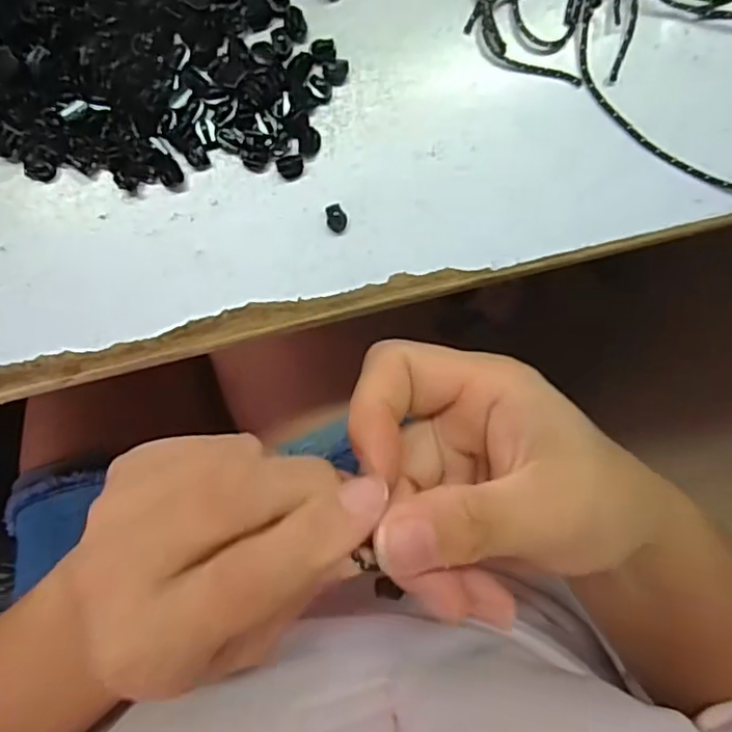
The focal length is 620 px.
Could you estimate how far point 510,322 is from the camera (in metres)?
1.118

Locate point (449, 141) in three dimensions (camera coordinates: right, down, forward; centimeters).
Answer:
(3.1, -8.3, 23.1)

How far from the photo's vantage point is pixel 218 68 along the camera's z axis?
0.221m

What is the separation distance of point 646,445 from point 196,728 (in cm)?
121.5

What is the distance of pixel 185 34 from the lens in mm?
218

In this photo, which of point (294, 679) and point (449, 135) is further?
point (449, 135)

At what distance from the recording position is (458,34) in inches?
9.00

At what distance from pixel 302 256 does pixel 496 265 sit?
73 mm

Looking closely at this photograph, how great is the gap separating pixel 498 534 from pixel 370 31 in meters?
0.182

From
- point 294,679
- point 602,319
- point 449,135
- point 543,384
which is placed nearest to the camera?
point 543,384

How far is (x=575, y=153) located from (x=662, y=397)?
1.101 m

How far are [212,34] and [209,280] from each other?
3.43 inches

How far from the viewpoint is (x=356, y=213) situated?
9.08 inches

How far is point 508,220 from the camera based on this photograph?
23.4 cm

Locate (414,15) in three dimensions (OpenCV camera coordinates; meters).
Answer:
(0.018, -0.129, 0.228)

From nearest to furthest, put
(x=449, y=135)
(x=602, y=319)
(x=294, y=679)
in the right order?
(x=294, y=679), (x=449, y=135), (x=602, y=319)

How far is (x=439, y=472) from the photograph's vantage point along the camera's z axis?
0.635 feet

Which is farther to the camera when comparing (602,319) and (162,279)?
(602,319)

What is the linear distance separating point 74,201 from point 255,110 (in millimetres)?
73

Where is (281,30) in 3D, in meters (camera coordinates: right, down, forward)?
(-0.030, -0.121, 0.223)

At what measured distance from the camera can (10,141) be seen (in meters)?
0.217

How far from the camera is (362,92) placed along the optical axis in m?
0.228

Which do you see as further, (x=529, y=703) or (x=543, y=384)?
(x=529, y=703)
